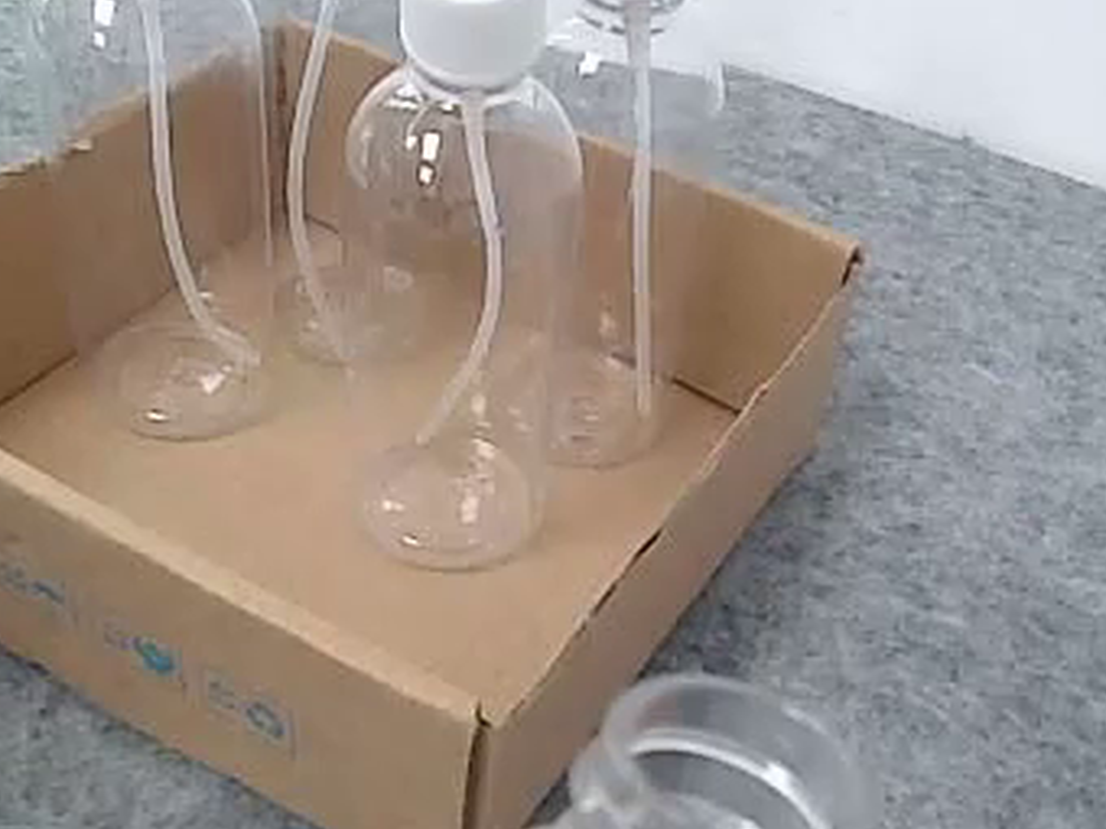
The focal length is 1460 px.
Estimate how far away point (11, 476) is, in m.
0.236
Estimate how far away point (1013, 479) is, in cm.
35.0
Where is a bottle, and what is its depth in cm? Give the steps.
Position in the image: (141, 27)
Endpoints: (46, 138), (263, 120)
Span in pixels = √((263 − 46)² + (138 − 120)²) = 218 px
Real span ≈ 4.1 cm
Depth = focal length × real span / span in pixels = 1460 × 4.1 / 218 = 27.5 cm
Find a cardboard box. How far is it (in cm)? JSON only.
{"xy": [200, 586], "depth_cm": 22.5}
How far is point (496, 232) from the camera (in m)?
0.251
